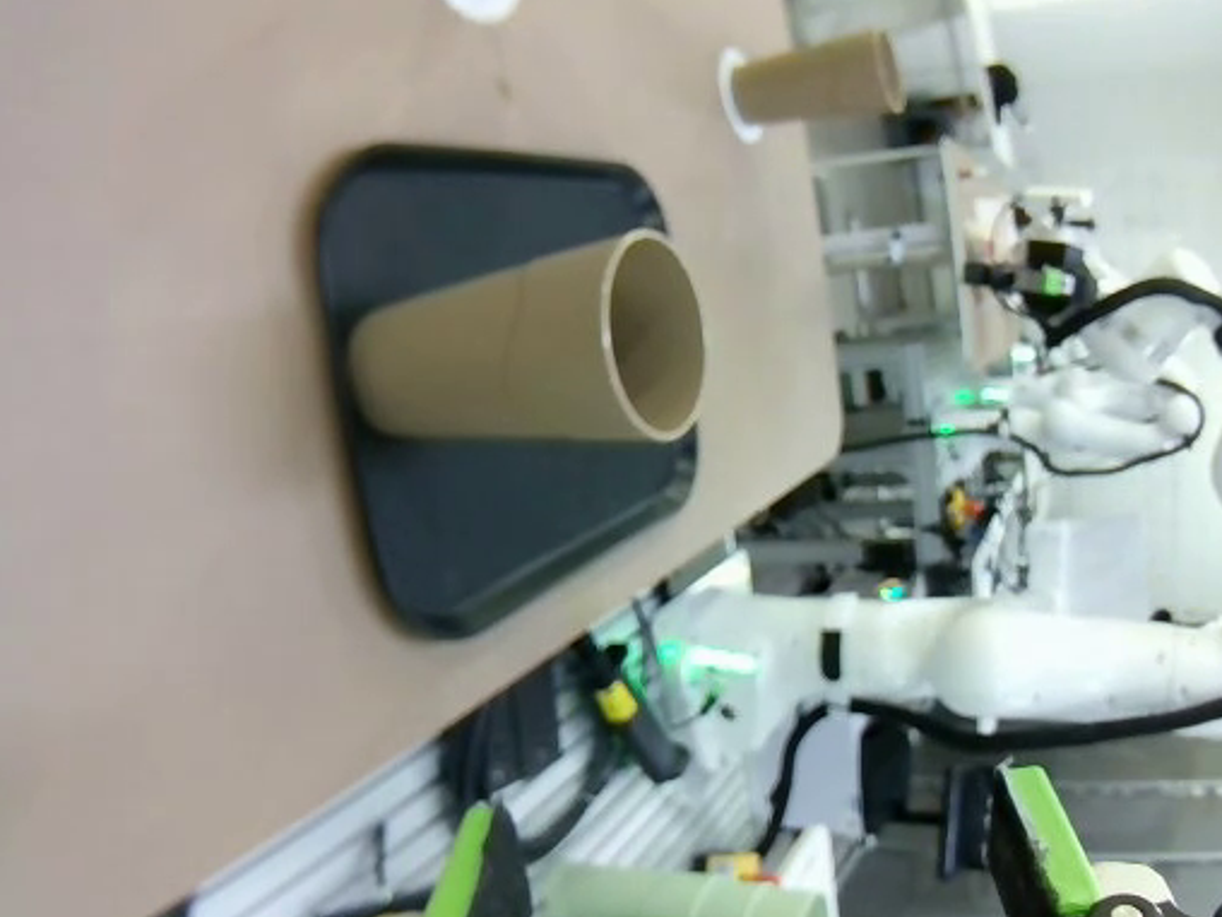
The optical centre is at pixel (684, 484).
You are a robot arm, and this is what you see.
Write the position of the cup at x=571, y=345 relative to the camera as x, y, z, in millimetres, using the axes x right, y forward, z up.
(-43, 324, 53)
